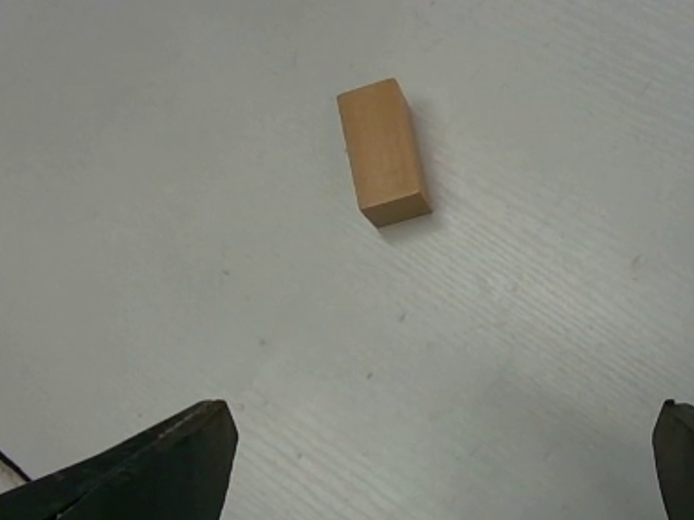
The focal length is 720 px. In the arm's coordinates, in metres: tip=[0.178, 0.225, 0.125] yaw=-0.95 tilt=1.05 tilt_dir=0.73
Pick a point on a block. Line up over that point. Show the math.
Block: at (374, 110)
Going straight down, the gripper lands at: (507, 434)
Error right in the image ≈ -0.046 m
Error up in the image ≈ 0.124 m
Image right, in the arm's axes = (cos(yaw), sin(yaw)) = (cos(-0.95), sin(-0.95)) = (0.582, -0.813)
Image up, in the arm's axes = (-sin(yaw), cos(yaw)) = (0.813, 0.582)
Move = error right · image right + error up · image up = -0.046 · (0.582, -0.813) + 0.124 · (0.813, 0.582) = (0.074, 0.110) m
Target = tip + move = (0.178, 0.225) + (0.074, 0.110) = (0.252, 0.335) m
Distance to move = √(0.074² + 0.110²) = 0.133 m
Lined up to begin with (within 0.02 m)? 0.133 ≥ 0.02, so no
